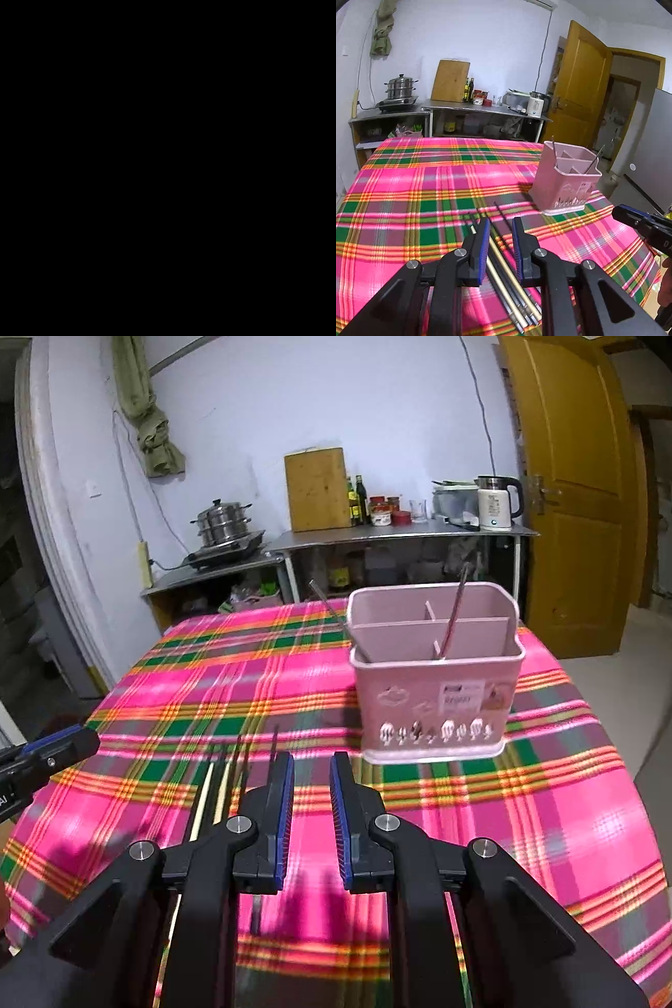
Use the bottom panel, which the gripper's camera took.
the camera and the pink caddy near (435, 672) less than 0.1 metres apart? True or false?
false
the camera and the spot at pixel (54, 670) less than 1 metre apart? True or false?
false
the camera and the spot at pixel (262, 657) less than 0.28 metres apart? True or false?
false
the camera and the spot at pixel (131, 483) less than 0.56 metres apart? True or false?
false
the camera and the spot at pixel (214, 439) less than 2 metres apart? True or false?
true
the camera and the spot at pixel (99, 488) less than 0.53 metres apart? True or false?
false
